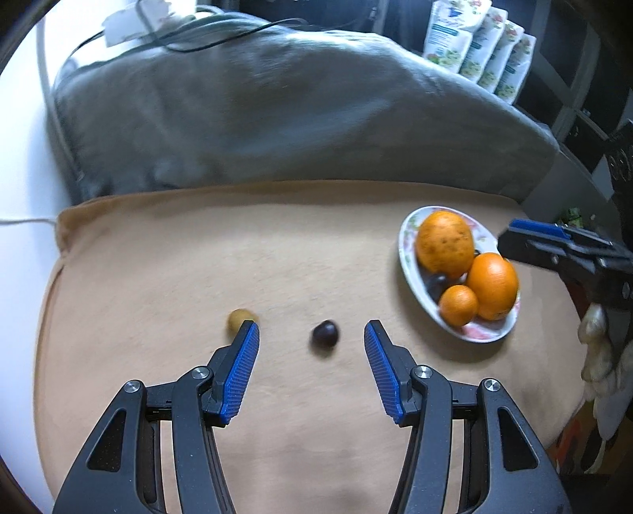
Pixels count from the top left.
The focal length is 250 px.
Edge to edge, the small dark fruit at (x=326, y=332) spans 2.2 cm.
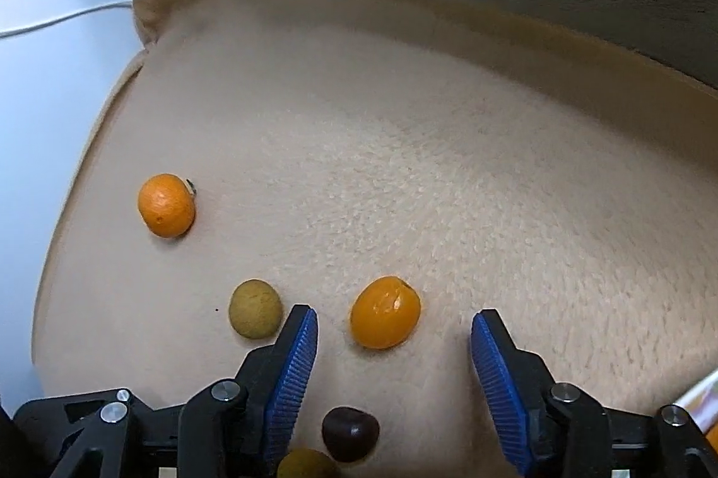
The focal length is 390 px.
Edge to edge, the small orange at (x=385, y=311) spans 2.3 cm.
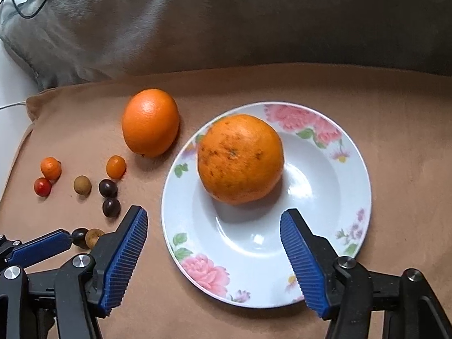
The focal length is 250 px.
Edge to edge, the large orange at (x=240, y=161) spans 7.0 cm.
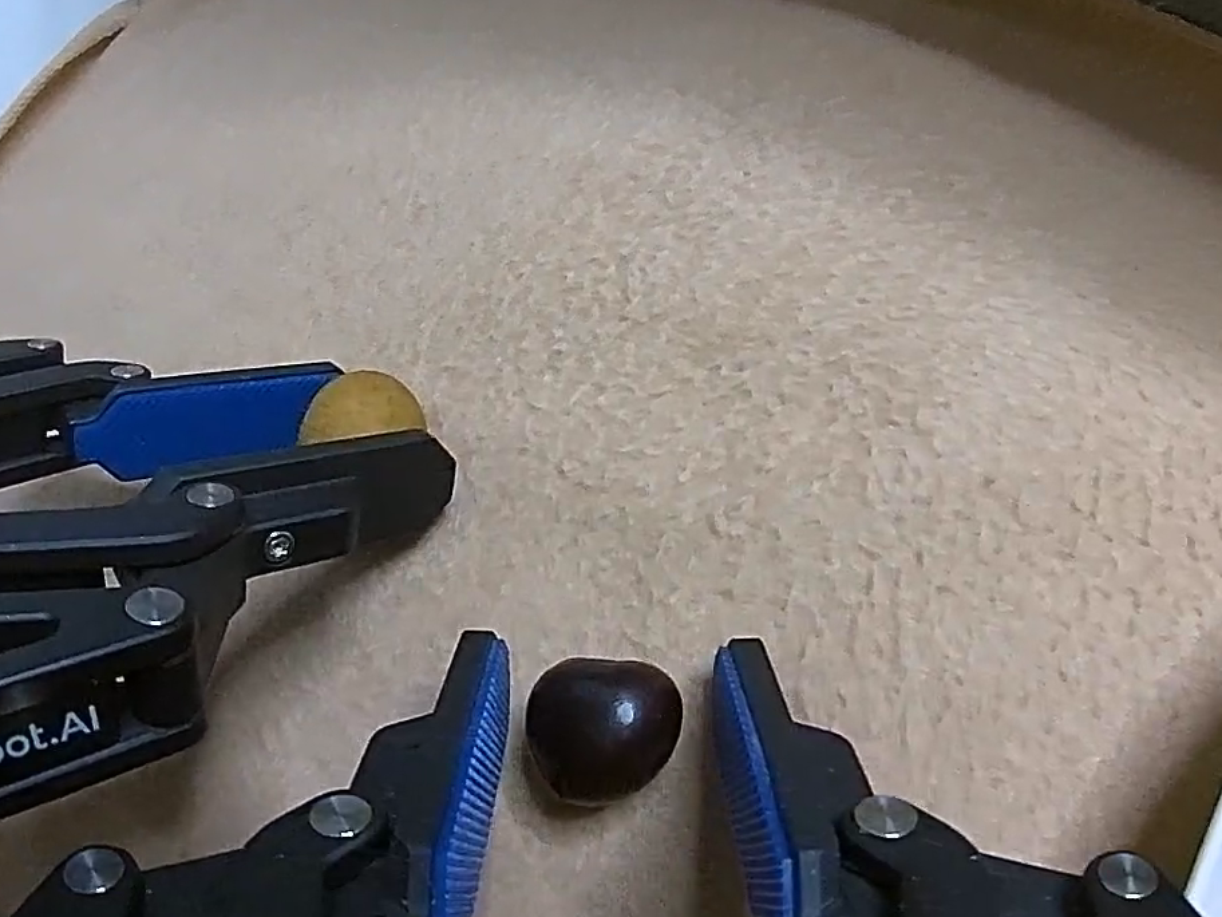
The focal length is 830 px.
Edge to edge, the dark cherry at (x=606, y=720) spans 2.3 cm.
